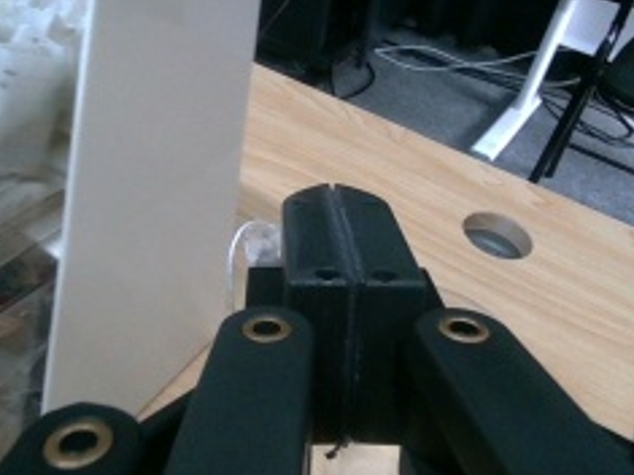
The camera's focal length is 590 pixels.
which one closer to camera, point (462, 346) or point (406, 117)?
Point (462, 346).
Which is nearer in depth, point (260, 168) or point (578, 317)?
Point (578, 317).
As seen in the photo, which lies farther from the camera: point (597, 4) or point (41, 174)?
Point (597, 4).
